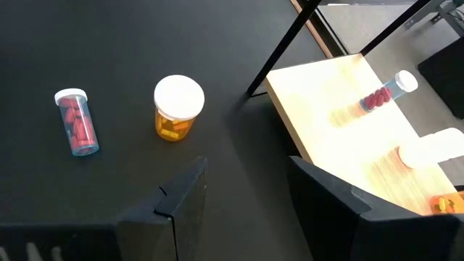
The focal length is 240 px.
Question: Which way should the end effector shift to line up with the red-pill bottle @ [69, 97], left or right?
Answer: left

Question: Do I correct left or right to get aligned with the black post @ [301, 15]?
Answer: right

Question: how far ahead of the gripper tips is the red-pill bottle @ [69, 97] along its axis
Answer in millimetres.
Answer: 123 millimetres

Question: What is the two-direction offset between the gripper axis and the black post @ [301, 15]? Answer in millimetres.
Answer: right: 54 millimetres; up: 78 millimetres

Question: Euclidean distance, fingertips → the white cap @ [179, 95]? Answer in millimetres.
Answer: 128 millimetres

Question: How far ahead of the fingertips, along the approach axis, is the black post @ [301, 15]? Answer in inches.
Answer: 5.5 inches

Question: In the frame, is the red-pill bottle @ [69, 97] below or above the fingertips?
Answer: above

